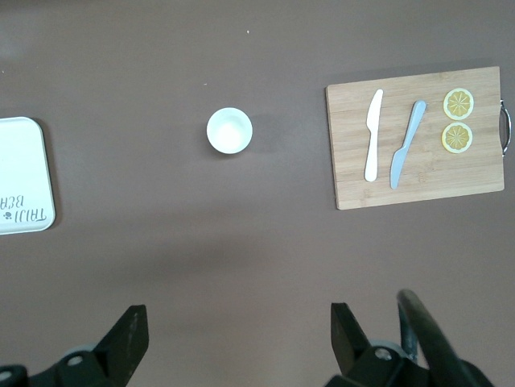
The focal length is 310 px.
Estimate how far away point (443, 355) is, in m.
0.093
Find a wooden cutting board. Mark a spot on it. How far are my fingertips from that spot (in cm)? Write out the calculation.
Where the fingertips would meet: at (238, 308), depth ≈ 16.4 cm
Wooden cutting board: at (435, 172), depth ≈ 60.6 cm
Forward = object depth − fingertip depth = 60.6 − 16.4 = 44.2 cm
Right of the fingertips ≈ 35.6 cm
Down from the fingertips ≈ -10.3 cm
Straight-line distance = √(forward² + right² + down²) = √(44.2² + 35.6² + (-10.3)²) = 57.7 cm
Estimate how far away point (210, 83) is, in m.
0.594
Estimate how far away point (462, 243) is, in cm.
62.8
